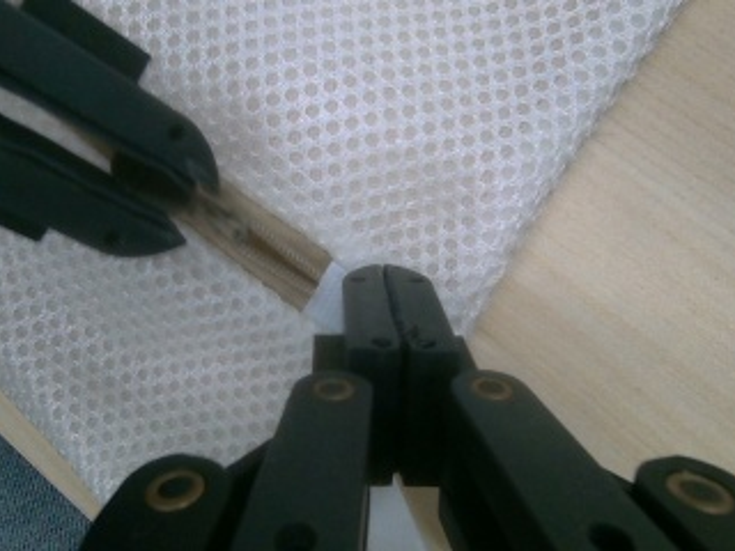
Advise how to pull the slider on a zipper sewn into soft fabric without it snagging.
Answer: Hold the fabric taut and pull gently.
Compute the depth of the zipper at pixel 253,235 in camera coordinates.
Answer: 0.111 m
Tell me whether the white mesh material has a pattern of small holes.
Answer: Yes, the white mesh is covered in small holes.
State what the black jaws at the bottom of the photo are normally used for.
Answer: They are normally used for gripping and holding objects.
